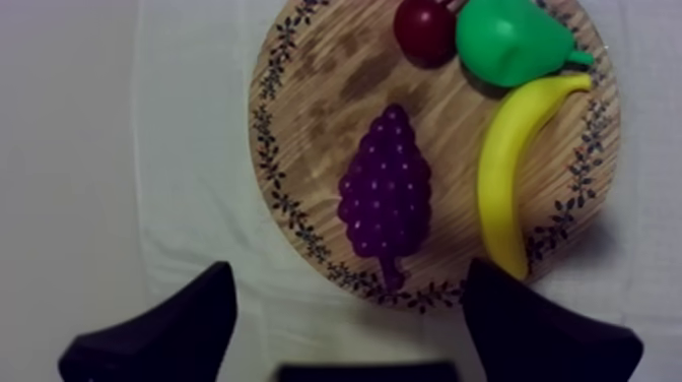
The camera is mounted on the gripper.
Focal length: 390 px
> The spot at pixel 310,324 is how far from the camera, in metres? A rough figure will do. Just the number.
0.39
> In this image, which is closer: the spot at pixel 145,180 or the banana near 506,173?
banana near 506,173
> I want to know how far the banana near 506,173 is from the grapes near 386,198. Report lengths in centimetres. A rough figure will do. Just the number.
9
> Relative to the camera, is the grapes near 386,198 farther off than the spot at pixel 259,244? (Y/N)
N
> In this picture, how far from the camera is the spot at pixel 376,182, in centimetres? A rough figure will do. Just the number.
29
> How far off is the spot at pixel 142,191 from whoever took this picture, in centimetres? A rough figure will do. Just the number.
49
